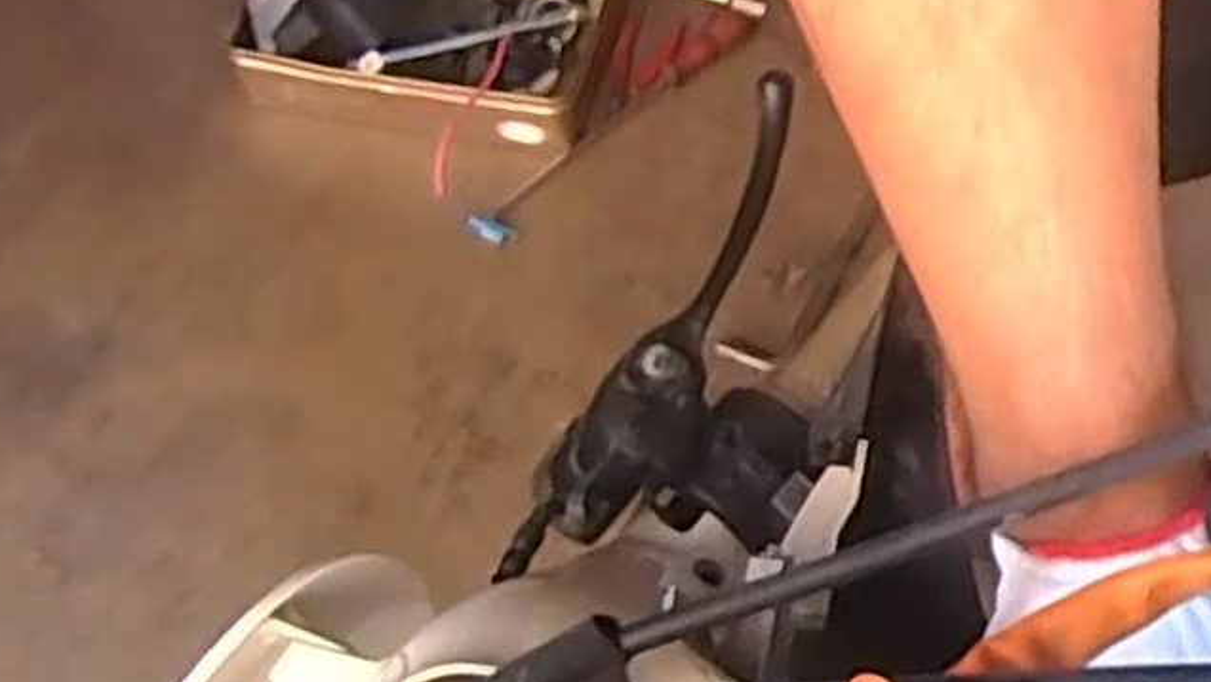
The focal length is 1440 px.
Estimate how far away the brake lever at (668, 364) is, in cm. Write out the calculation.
Edges: (786, 71), (496, 583)
True span ≈ 23.1 cm
Apparent span = √((786 - 496)² + (583 - 71)²) = 588 px
Depth = focal length × true span / apparent span = 1440 × 23.1 / 588 = 56.6 cm
